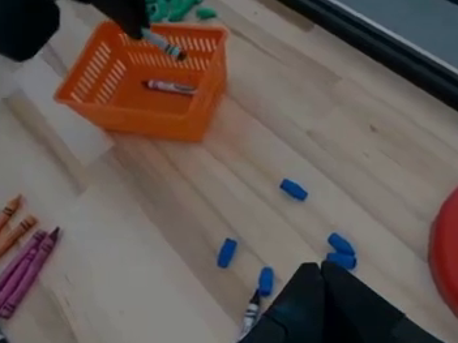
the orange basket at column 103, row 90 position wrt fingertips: 20 centimetres left / 1 centimetre up / 38 centimetres forward
